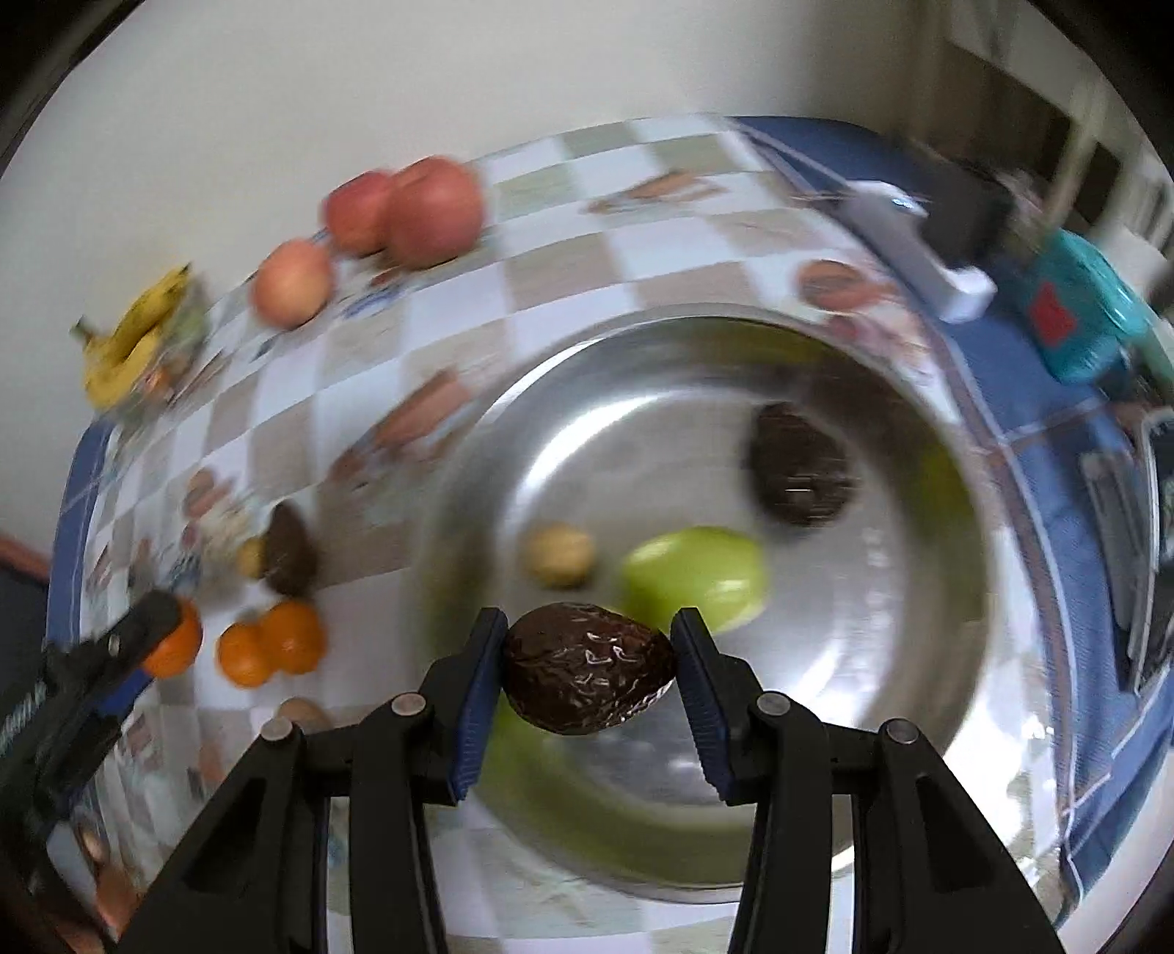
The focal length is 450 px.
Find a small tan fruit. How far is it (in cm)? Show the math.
Position in the image: (560, 556)
Endpoints: (519, 556), (596, 556)
Size in pixels = 596 - 519 = 77 px
Real size ≈ 3.0 cm
Distance from the camera = focal length * real size / size in pixels = 450 * 3.0 / 77 = 17.5 cm
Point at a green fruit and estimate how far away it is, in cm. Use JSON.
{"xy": [698, 580], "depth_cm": 13.7}
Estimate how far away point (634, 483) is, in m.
0.190
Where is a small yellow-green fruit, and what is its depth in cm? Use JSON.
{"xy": [252, 558], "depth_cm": 19.3}
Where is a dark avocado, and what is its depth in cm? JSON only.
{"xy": [588, 676], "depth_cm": 9.9}
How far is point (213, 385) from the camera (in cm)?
28.4
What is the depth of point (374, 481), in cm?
21.4
